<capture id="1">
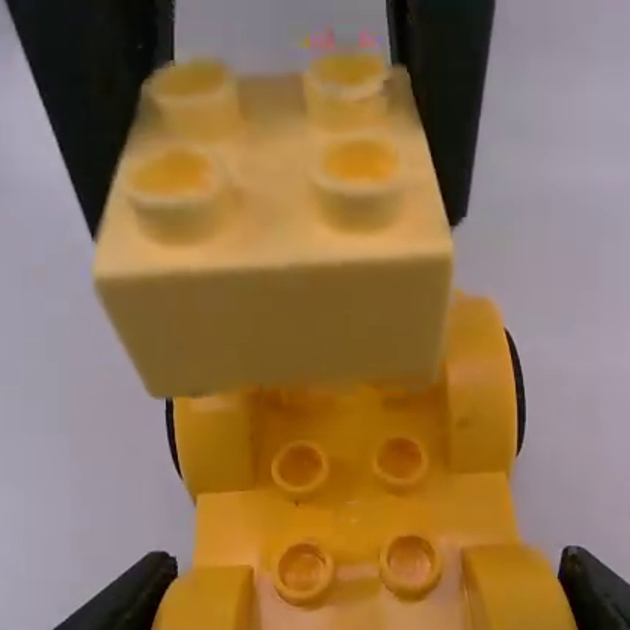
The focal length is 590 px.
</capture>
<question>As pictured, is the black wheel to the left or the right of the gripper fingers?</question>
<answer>right</answer>
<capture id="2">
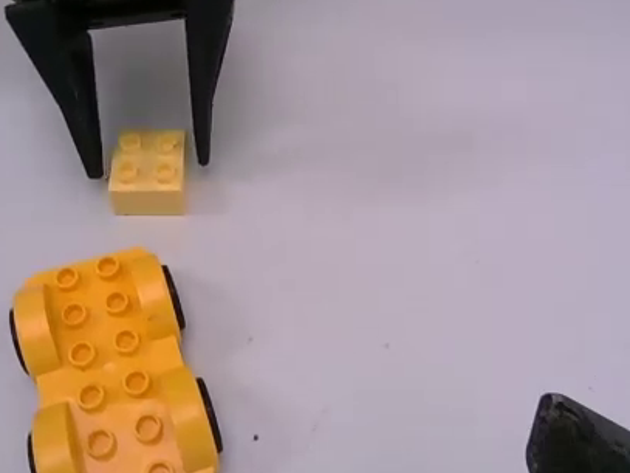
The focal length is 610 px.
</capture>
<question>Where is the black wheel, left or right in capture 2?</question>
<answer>left</answer>
